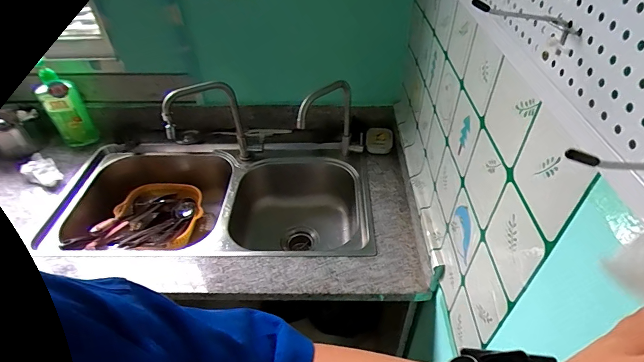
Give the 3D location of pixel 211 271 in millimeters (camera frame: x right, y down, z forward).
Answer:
(-232, 191, 776)

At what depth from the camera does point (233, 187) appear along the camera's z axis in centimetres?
99.5

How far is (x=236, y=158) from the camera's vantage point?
1.105 metres

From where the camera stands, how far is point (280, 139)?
113.3 cm

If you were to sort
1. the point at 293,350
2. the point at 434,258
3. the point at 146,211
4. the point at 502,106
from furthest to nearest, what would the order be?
the point at 146,211 → the point at 434,258 → the point at 502,106 → the point at 293,350

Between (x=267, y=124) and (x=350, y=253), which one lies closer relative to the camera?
(x=350, y=253)

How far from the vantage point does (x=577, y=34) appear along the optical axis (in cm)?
27.7

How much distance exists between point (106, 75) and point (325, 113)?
0.645 meters

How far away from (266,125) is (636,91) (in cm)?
100.2

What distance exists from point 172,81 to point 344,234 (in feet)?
2.194

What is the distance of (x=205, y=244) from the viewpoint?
86.6 centimetres

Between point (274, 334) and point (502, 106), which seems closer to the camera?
point (274, 334)

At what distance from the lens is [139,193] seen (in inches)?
44.36

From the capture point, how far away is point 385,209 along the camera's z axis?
0.901m

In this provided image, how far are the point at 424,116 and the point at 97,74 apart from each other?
3.036ft

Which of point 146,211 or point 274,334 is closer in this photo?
point 274,334

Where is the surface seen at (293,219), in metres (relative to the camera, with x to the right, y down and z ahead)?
(-0.087, 0.115, 1.120)

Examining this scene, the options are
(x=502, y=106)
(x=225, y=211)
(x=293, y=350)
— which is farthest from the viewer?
(x=225, y=211)

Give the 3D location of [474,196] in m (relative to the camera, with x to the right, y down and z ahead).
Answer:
(0.220, 0.022, 0.534)

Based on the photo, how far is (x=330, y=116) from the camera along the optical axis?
1.124m

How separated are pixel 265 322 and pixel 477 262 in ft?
1.073

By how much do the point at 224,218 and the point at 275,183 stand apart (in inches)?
8.06

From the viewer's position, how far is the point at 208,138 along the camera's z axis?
1.138 meters
